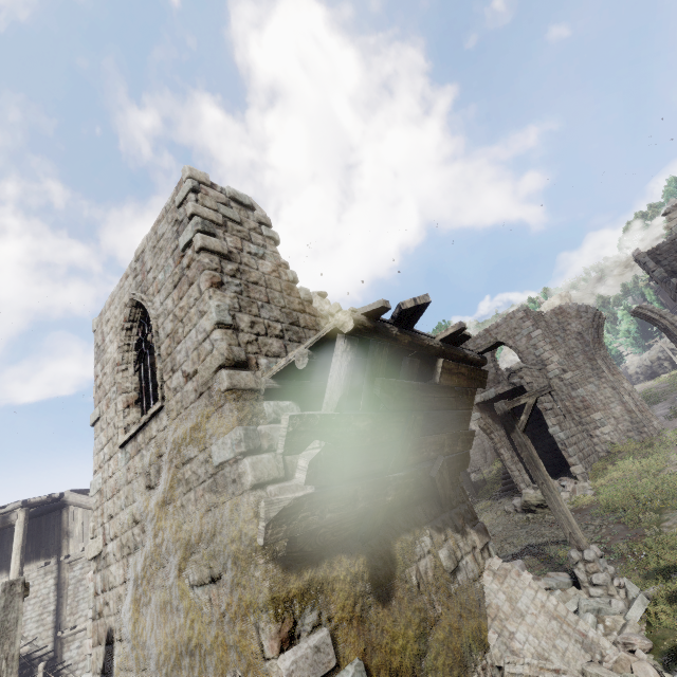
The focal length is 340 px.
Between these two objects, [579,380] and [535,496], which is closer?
[535,496]

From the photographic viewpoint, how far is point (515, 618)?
620 cm

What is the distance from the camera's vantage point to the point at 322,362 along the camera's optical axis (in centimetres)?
501

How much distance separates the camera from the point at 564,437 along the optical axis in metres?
17.7

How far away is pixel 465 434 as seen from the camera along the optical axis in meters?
7.85

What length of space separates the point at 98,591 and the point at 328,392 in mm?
6873

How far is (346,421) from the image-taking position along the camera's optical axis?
14.8 ft

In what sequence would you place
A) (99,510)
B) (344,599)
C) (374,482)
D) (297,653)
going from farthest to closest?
(99,510)
(374,482)
(344,599)
(297,653)

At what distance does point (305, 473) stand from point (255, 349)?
107 inches

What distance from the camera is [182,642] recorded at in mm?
4645

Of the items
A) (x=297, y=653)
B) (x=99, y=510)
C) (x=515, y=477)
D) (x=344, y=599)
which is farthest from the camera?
(x=515, y=477)

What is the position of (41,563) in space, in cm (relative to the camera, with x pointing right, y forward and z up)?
(-1395, 1591, -1057)

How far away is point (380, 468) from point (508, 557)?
10.9m

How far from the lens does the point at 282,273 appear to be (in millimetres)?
7609

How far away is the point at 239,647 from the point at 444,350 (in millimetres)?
5157

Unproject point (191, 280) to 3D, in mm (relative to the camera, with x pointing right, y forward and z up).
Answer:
(-2673, 6176, 1052)

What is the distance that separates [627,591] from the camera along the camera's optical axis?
7172mm

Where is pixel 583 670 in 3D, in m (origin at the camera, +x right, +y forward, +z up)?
(3.89, 5.38, -5.27)

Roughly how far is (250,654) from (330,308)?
9217mm

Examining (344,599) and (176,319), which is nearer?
(344,599)

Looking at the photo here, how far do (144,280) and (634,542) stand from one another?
47.8ft

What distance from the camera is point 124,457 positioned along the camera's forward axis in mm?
7031
